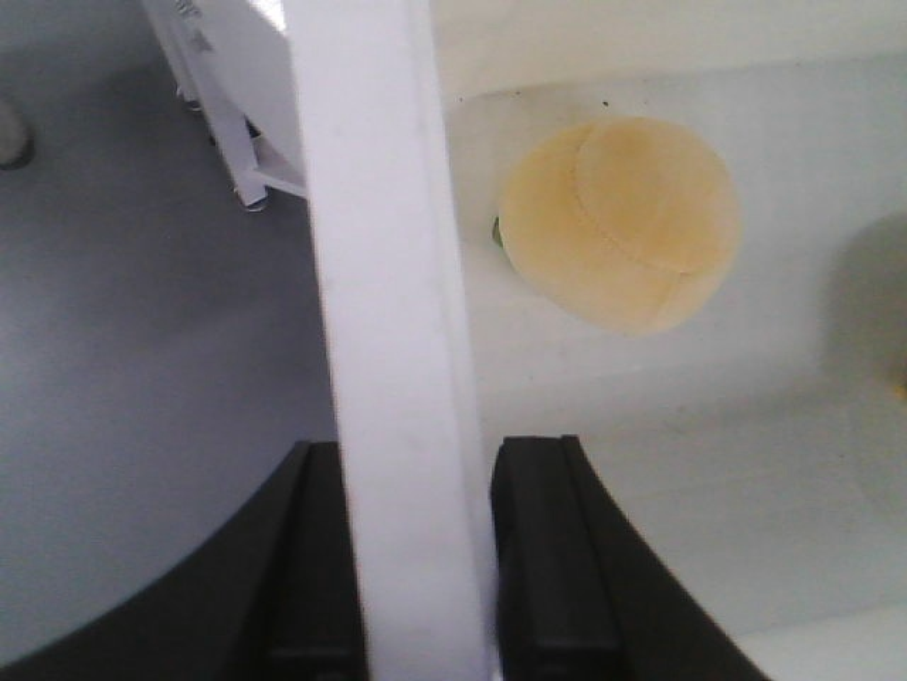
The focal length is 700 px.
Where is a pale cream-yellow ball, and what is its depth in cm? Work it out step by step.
Position in the image: (621, 212)
Endpoints: (527, 156), (721, 278)
Size in pixels = sqrt((721 - 527)**2 + (278 - 156)**2) = 229 px
Physical size ~ 8.9 cm
Depth = focal length * physical size / size in pixels = 700 * 8.9 / 229 = 27.2 cm
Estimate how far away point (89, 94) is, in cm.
112.2
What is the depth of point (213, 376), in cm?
111.0
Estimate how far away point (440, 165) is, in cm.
9.3
